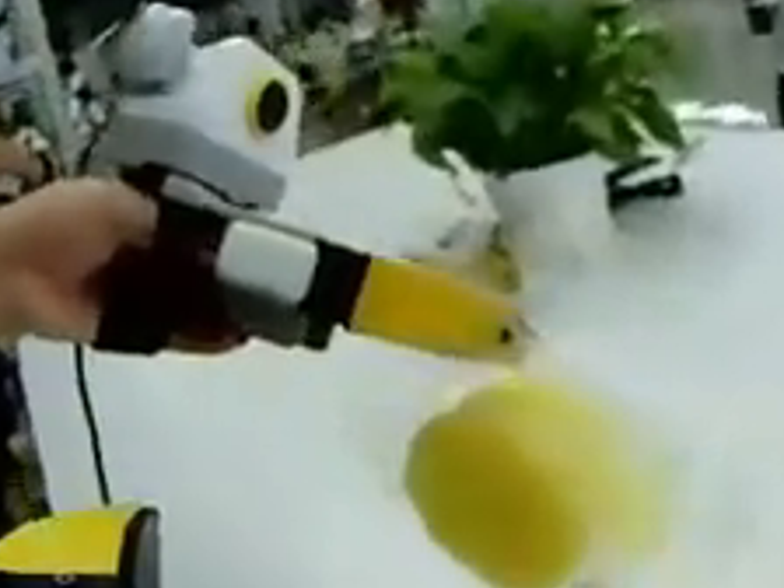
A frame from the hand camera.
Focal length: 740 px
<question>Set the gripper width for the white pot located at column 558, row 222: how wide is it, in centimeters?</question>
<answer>Something like 12.3 cm.</answer>
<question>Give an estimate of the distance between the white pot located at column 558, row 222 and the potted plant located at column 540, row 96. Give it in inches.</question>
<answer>Around 6.1 in, point to point.</answer>
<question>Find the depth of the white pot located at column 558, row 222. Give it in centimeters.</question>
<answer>That's 87.0 cm.</answer>
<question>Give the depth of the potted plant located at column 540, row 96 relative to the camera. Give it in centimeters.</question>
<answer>Close to 81.4 cm.</answer>
